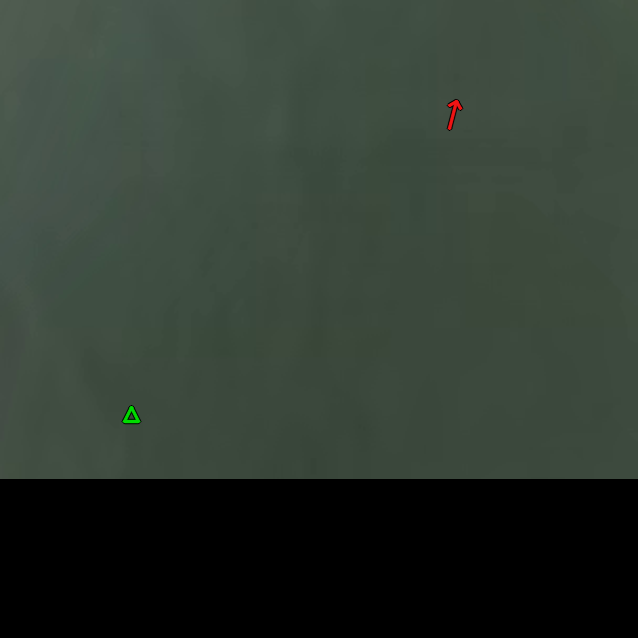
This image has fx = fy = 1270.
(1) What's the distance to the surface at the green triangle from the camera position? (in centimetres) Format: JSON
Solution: {"result_cm": 32.8}
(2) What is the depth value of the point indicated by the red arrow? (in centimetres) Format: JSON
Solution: {"result_cm": 33.8}
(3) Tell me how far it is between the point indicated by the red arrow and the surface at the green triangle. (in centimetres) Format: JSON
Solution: {"result_cm": 11.8}
